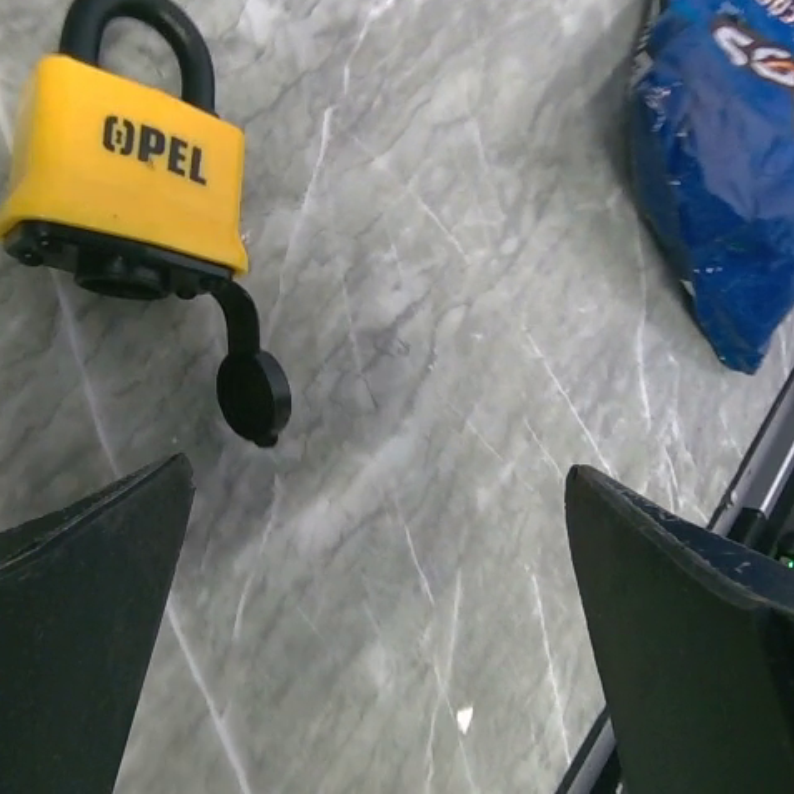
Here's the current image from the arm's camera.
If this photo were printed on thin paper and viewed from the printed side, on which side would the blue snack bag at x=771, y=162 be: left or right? Right.
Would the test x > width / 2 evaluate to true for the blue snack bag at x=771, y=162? Yes.
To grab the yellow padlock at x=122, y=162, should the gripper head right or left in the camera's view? Left.
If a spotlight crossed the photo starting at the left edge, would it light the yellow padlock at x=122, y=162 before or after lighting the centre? Before.
